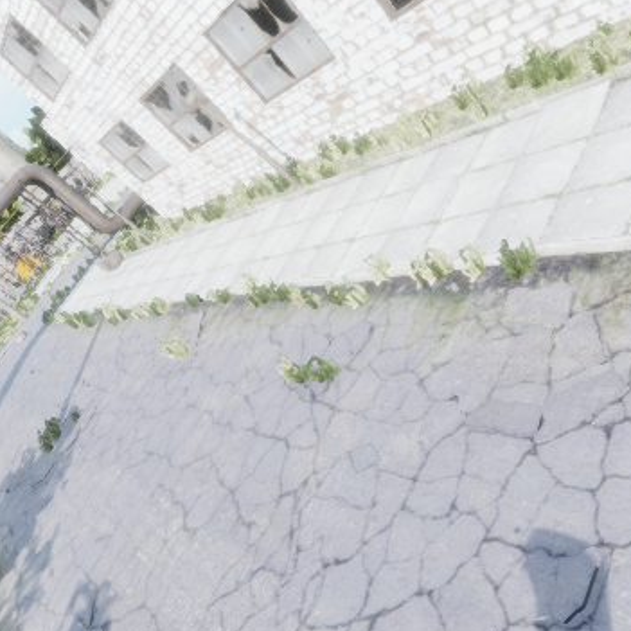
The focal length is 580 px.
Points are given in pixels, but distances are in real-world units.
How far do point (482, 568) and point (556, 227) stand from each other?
414 cm

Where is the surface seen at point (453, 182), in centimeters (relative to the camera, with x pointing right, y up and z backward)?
(215, 206, -937)

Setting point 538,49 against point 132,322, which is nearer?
point 538,49

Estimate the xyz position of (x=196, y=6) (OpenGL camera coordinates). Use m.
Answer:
(-2.66, 6.77, -13.03)

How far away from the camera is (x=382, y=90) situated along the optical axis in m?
12.4

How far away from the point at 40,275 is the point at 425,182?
133 ft

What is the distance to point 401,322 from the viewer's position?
26.1 ft

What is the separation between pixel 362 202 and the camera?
37.5ft

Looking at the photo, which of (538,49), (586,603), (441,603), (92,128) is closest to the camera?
(586,603)

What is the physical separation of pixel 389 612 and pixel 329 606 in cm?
75

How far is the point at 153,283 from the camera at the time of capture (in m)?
18.9

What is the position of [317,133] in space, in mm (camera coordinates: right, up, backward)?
(-3, 4432, -14564)

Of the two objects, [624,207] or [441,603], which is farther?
[624,207]

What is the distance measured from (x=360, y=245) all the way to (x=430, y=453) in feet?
16.5

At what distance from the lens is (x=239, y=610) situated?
6447mm

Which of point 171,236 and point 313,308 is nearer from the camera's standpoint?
point 313,308

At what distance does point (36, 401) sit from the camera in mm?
20010

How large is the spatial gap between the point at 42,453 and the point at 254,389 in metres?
9.40

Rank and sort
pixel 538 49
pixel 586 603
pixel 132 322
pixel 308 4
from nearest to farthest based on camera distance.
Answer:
pixel 586 603 < pixel 538 49 < pixel 308 4 < pixel 132 322

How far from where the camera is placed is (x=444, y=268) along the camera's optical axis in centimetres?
794

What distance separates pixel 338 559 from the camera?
19.6 feet

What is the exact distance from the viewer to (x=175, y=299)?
15.5 m

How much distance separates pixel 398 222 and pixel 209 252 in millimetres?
8090
